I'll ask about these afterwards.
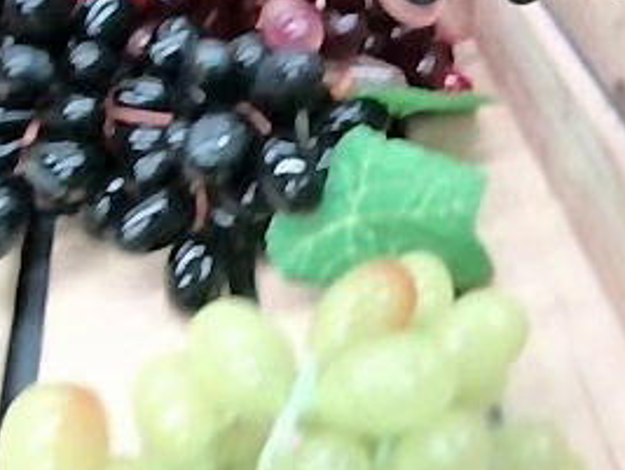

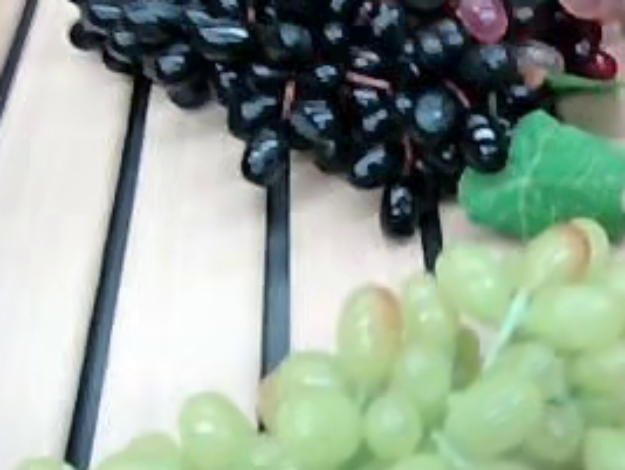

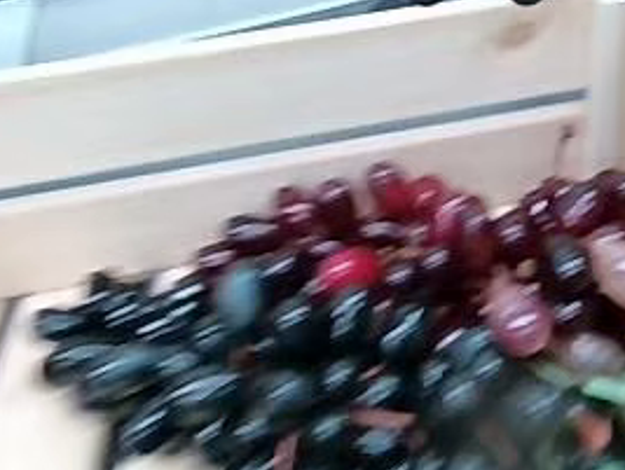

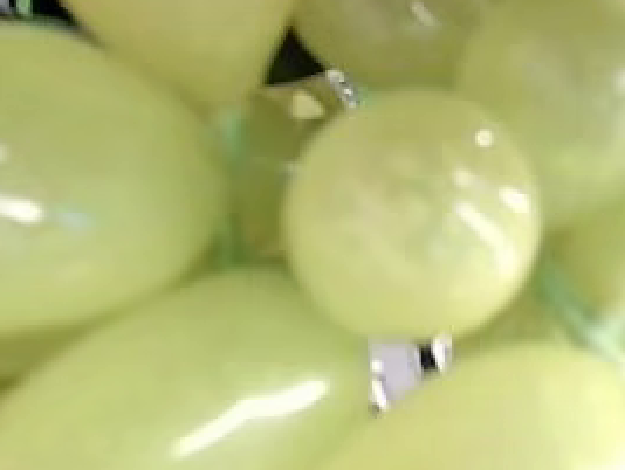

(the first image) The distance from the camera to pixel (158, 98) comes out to 0.278 meters.
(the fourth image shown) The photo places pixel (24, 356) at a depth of 0.075 meters.
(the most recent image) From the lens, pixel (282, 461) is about 0.068 meters away.
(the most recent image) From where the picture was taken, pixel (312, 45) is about 0.082 meters away.
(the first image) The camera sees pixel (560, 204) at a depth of 0.280 meters.
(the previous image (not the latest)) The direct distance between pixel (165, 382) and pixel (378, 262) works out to 0.091 meters.
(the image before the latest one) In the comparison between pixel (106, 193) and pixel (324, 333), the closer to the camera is pixel (324, 333).
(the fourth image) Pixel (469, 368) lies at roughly 0.067 meters from the camera.
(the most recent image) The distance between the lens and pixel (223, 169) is 0.075 meters.
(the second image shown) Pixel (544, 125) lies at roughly 0.284 meters from the camera.
